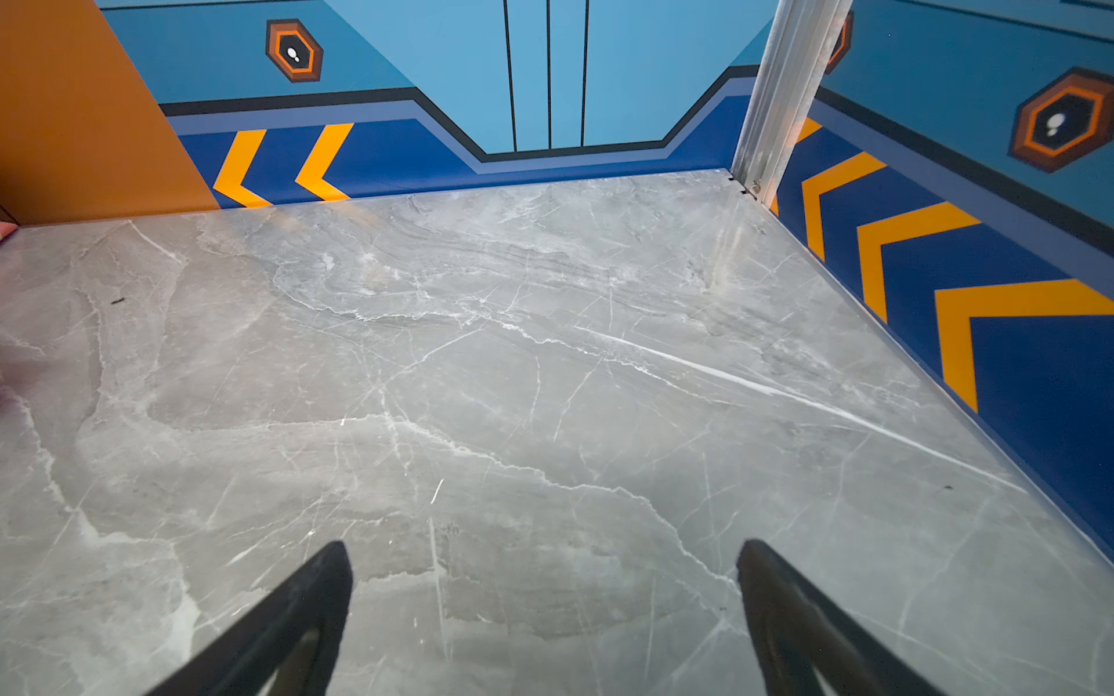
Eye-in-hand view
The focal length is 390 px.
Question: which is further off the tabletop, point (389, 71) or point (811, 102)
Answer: point (389, 71)

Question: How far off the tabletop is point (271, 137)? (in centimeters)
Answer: 4.5 cm

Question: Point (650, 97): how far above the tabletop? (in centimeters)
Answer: 5.6 cm

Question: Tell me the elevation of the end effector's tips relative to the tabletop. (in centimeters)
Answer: 8.3 cm

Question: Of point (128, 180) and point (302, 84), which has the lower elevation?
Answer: point (128, 180)

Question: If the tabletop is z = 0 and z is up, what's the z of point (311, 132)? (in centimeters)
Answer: 4.7 cm

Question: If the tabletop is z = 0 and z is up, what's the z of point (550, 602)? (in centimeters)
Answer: 0.0 cm

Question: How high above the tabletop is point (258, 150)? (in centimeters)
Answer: 3.5 cm

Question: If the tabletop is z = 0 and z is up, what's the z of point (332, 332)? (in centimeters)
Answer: 0.0 cm

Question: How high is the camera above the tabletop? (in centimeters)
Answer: 18.5 cm

